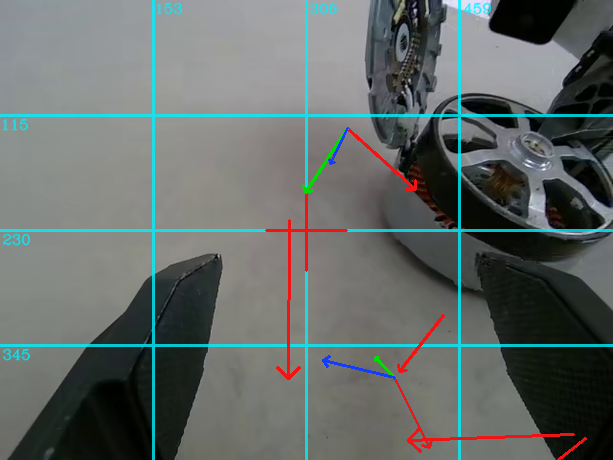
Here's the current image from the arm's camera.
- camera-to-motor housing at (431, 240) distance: 15cm
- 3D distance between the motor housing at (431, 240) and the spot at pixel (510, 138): 5cm
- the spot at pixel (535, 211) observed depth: 13cm
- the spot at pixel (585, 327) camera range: 6cm
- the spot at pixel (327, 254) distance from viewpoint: 15cm
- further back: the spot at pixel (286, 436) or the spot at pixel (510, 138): the spot at pixel (510, 138)
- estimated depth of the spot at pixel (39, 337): 11cm
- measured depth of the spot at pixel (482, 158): 14cm
